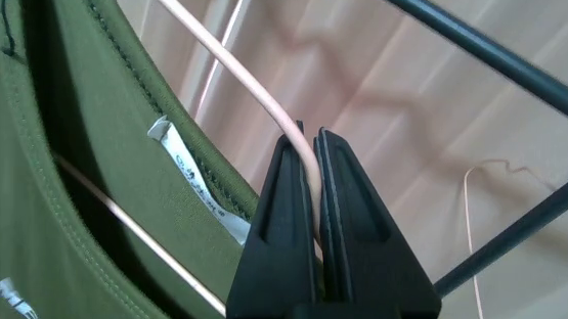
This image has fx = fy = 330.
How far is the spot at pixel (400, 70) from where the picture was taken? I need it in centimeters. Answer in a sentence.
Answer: From the viewpoint of this photo, the spot at pixel (400, 70) is 55.7 cm away.
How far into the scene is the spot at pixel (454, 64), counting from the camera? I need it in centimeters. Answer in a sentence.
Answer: The range from the camera to the spot at pixel (454, 64) is 52.4 cm.
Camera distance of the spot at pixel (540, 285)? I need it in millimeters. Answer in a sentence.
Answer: The spot at pixel (540, 285) lies at roughly 609 mm from the camera.
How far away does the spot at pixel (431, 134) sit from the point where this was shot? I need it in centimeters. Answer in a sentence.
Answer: From where the picture was taken, the spot at pixel (431, 134) is about 57.5 cm away.
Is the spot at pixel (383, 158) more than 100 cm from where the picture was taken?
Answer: no
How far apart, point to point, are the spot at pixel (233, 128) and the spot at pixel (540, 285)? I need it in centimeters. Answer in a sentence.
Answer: The spot at pixel (233, 128) and the spot at pixel (540, 285) are 69.5 cm apart.
